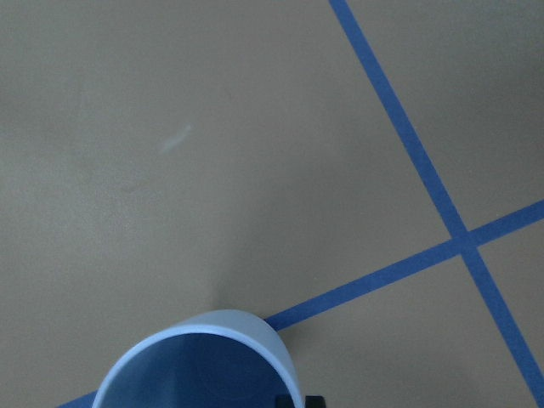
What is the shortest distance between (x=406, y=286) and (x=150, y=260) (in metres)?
0.17

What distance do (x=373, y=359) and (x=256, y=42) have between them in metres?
0.22

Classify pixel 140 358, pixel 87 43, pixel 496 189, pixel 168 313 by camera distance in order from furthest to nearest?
pixel 87 43
pixel 168 313
pixel 496 189
pixel 140 358

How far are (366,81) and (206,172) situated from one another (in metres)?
0.12

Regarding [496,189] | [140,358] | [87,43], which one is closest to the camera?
[140,358]

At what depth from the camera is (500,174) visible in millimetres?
237

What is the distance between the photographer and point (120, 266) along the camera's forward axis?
0.28 meters

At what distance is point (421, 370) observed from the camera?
232 mm

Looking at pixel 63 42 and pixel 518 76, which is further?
pixel 63 42

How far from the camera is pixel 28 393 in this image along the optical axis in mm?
277

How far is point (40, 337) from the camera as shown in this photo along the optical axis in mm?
280

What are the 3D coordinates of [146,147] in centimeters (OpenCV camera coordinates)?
(-9.0, -4.2, 28.3)

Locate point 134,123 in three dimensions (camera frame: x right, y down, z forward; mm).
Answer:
(-100, -60, 287)

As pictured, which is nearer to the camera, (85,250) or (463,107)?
(463,107)

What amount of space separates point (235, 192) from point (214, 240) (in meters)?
0.04

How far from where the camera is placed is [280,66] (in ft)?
0.89

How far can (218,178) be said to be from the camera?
27.0 centimetres

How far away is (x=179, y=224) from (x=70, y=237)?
0.09m

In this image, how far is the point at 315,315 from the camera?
247 mm

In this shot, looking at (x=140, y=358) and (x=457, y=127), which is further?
(x=457, y=127)

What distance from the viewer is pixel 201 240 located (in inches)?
10.52

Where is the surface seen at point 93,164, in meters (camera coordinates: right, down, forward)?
(-0.131, -0.031, 0.290)

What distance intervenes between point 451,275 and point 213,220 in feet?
0.50
